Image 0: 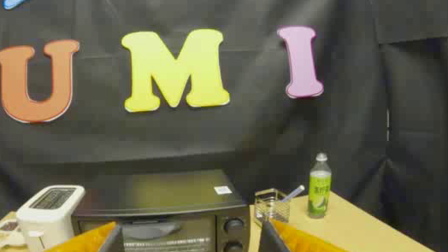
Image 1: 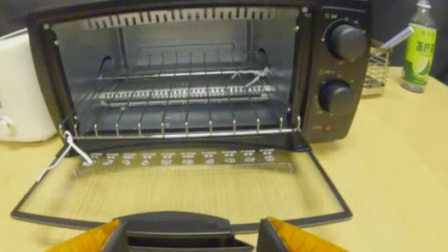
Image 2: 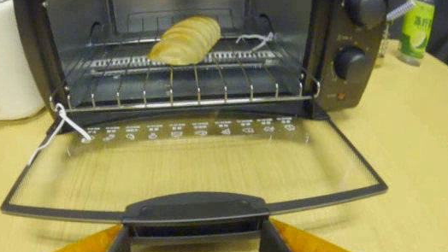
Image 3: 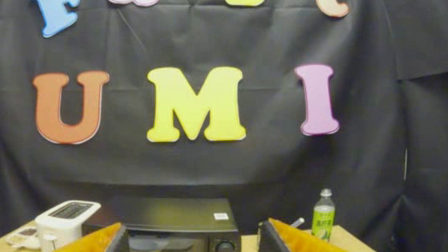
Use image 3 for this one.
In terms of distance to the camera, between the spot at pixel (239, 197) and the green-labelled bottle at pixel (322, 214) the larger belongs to the spot at pixel (239, 197).
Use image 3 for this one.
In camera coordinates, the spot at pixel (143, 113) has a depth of 98.6 cm.
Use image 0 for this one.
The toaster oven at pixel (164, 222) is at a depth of 45.6 cm.
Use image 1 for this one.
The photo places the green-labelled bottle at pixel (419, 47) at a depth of 41.3 cm.
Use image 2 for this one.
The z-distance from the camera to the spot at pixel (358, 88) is 26.9 cm.
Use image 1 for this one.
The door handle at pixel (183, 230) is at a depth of 16.2 cm.
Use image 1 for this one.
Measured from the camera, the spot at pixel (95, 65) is 31.7 cm away.
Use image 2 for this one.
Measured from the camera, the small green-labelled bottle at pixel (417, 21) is 39.7 cm away.
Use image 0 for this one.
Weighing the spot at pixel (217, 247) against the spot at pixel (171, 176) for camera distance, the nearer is the spot at pixel (217, 247).
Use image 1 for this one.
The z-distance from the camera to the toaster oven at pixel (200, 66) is 42.3 cm.
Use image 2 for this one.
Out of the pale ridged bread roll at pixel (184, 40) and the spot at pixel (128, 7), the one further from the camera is the spot at pixel (128, 7).
